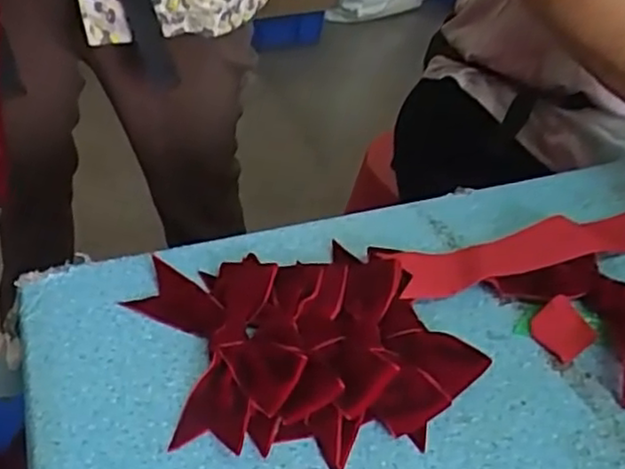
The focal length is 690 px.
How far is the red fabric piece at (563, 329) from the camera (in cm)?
43.4
